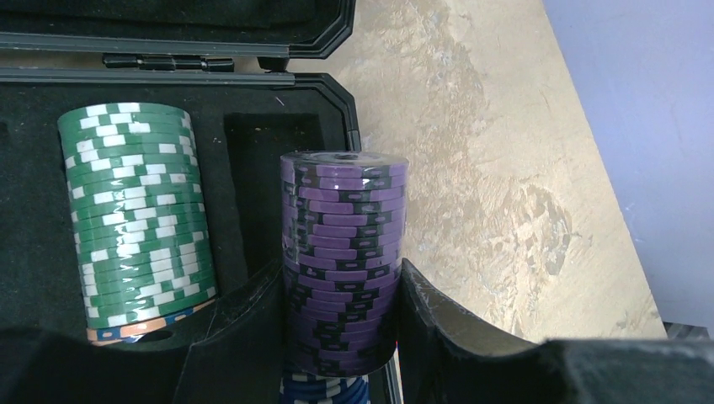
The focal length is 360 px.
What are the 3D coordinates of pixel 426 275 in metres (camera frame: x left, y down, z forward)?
(-0.042, 0.046, 0.236)

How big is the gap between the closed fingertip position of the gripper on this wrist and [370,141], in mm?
101

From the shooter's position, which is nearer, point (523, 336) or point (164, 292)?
point (164, 292)

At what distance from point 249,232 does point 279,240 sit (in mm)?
15

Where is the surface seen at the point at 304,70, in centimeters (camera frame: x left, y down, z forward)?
(2.9, -6.8, 18.0)

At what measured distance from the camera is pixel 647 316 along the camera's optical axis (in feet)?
1.118

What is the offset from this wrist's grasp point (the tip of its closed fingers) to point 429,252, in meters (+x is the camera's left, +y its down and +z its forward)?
(-0.052, 0.006, 0.090)

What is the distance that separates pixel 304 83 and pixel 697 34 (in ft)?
0.988

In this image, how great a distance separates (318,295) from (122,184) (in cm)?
6.8

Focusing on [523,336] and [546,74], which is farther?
[546,74]

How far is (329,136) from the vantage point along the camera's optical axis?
0.159m

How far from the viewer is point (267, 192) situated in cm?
16.6

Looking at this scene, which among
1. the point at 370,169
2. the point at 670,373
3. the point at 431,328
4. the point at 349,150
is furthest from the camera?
the point at 349,150

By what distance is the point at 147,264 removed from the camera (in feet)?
0.357

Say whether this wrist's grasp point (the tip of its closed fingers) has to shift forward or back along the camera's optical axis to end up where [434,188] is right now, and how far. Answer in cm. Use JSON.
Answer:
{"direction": "forward", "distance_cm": 9.5}

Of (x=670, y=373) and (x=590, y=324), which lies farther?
(x=590, y=324)

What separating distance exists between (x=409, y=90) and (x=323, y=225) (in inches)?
6.63

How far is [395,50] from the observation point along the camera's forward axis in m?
0.239

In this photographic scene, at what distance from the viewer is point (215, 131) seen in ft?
0.450

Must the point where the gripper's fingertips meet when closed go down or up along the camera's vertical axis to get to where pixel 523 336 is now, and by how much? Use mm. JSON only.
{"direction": "down", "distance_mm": 73}

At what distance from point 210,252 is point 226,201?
0.020 m

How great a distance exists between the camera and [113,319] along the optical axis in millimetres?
106

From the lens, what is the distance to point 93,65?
124mm

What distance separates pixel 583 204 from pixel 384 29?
0.737ft

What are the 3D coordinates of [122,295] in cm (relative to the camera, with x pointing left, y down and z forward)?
(7.1, 2.7, 10.6)

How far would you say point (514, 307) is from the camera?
0.267m

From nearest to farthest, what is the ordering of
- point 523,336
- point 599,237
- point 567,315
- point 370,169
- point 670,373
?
point 670,373 < point 370,169 < point 523,336 < point 567,315 < point 599,237
